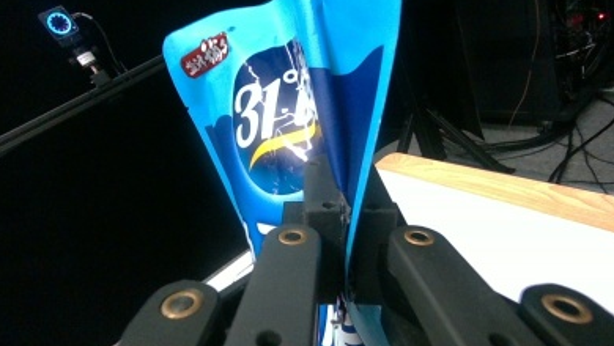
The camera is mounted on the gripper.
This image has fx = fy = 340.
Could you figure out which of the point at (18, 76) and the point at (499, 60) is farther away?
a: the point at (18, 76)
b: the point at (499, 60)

b

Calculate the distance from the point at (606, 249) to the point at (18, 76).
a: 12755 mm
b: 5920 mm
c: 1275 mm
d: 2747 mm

c

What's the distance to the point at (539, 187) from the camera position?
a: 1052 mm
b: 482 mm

b

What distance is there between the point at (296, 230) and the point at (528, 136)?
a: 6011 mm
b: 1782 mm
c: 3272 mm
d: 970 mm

b

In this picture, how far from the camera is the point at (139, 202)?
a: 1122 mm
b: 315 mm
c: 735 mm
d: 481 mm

a

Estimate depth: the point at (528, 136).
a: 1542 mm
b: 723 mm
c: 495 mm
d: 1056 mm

a

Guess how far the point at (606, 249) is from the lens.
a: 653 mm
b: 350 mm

b

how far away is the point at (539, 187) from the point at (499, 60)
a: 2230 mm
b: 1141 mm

b

